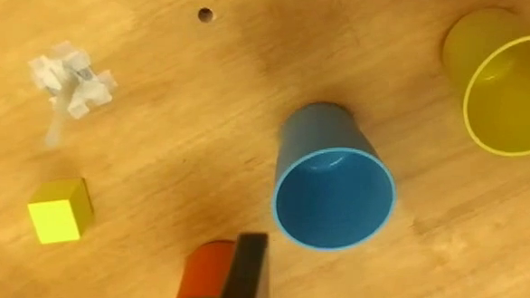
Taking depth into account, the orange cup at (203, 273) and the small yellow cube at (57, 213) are 0.109 meters apart.
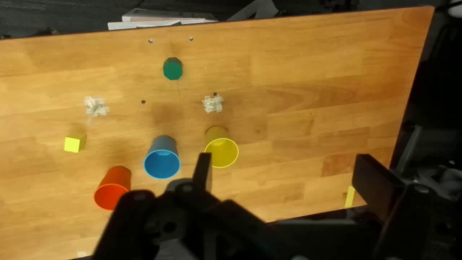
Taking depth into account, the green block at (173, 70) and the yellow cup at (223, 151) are 0.222 meters apart.
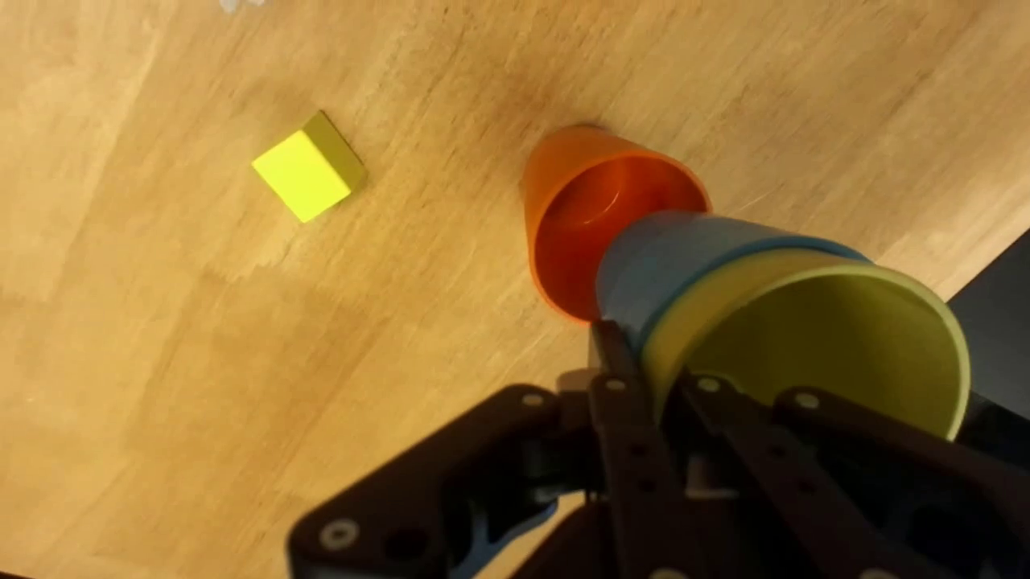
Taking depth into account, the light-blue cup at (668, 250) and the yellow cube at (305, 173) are 0.168 meters apart.
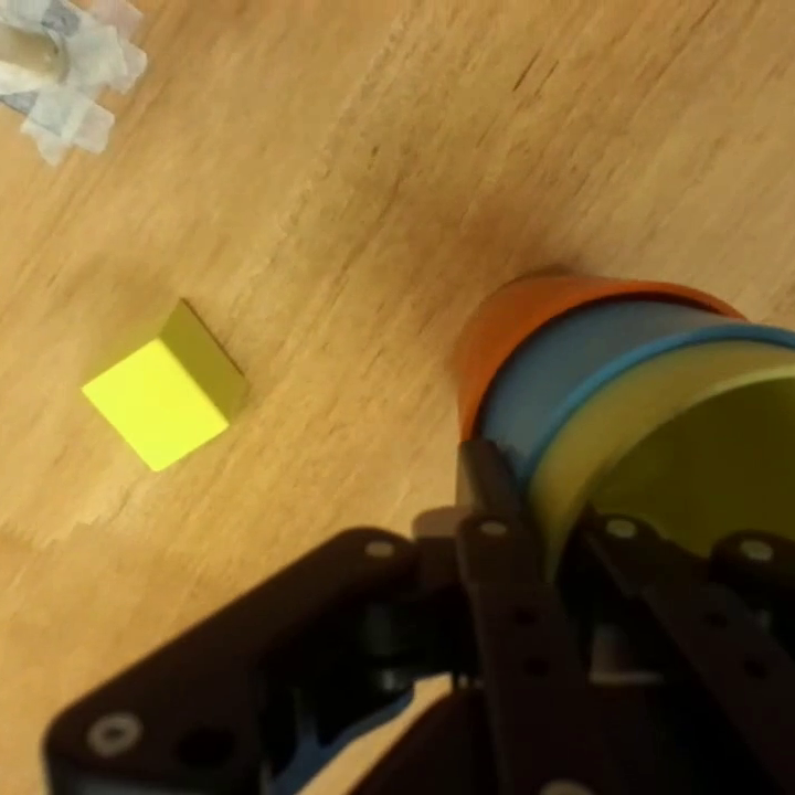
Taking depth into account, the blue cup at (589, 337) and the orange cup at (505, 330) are 0.036 meters apart.
